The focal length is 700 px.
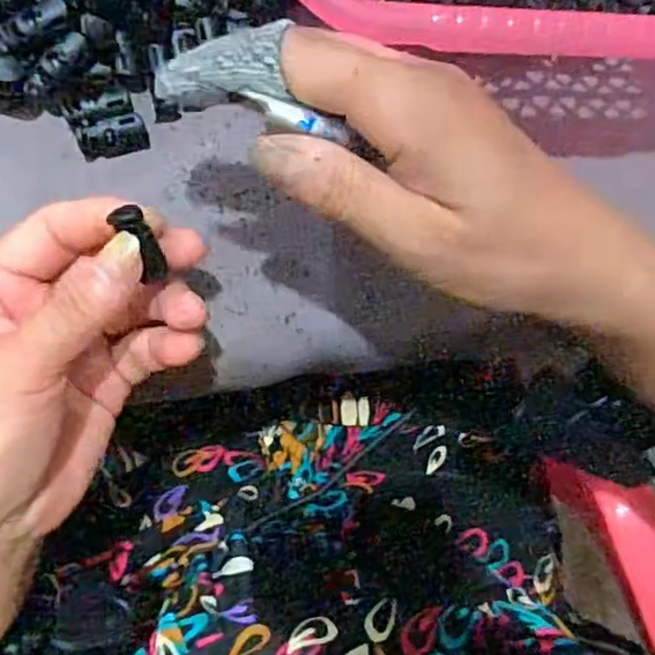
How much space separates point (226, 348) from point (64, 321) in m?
0.086

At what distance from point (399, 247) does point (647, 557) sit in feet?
0.895

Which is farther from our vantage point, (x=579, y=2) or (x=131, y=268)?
(x=579, y=2)

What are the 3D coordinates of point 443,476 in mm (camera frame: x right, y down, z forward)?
(72, 91, 429)

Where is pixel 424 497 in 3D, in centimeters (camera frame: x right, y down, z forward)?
(6.1, 10.3, 43.0)

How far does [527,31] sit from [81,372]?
0.211 metres

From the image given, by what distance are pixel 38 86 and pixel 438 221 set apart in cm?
17.9

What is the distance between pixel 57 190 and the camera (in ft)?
0.995

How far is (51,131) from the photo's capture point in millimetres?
299

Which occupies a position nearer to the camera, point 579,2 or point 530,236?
point 530,236

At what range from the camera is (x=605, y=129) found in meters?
0.333

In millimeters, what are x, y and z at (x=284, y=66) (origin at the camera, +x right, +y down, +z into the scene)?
(-12, -78, 206)

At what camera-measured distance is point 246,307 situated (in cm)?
30.9

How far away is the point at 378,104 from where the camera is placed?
20.3cm

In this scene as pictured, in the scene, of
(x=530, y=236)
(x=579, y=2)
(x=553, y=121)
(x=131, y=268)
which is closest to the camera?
(x=530, y=236)

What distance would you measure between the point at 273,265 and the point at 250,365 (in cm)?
4.6

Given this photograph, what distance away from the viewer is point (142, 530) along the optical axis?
0.414 metres

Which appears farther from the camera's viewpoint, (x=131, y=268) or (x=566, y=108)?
(x=566, y=108)

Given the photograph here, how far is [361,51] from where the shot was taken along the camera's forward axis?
0.203m

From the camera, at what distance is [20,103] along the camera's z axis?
0.290 m

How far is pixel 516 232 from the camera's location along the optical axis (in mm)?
213

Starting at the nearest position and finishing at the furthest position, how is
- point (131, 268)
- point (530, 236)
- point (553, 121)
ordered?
point (530, 236) → point (131, 268) → point (553, 121)

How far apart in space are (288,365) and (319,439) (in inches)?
5.40
